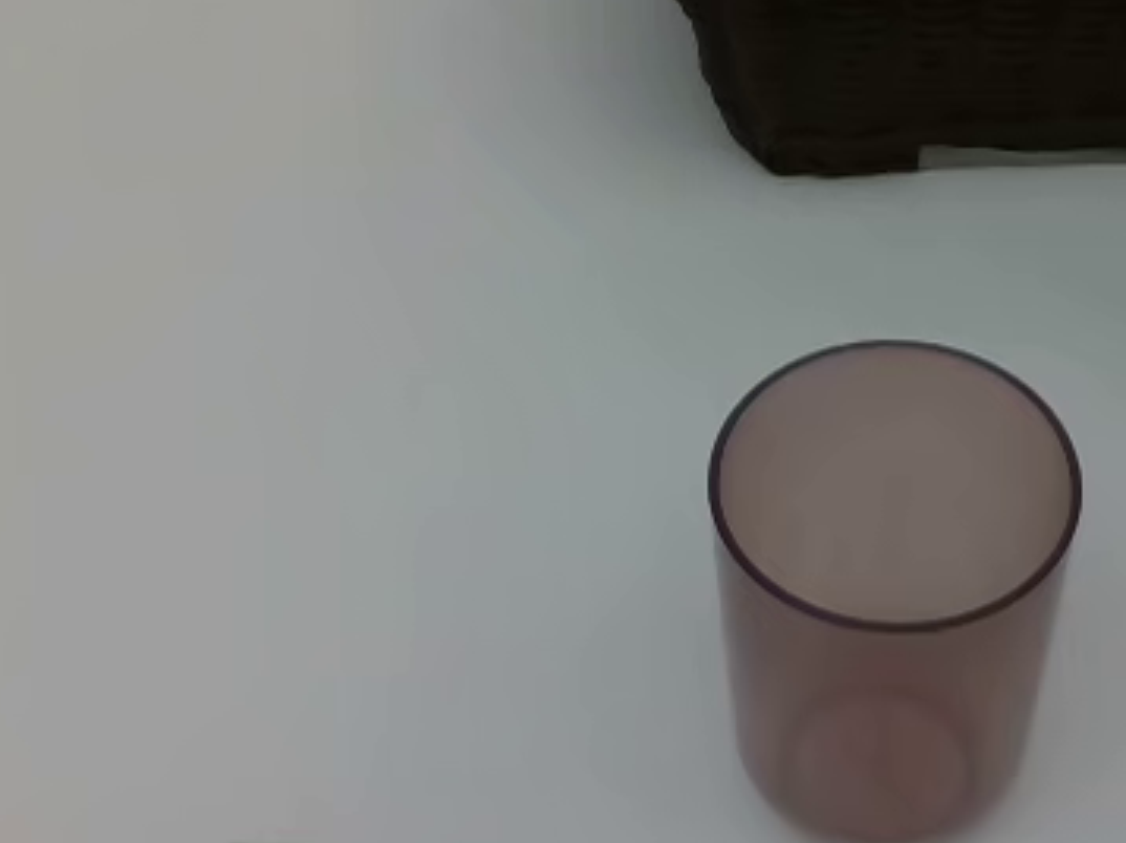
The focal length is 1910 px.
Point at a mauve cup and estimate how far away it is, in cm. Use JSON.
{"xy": [894, 485], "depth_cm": 39.9}
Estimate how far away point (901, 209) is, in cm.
54.5
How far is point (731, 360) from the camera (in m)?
0.505
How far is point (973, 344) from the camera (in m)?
0.511
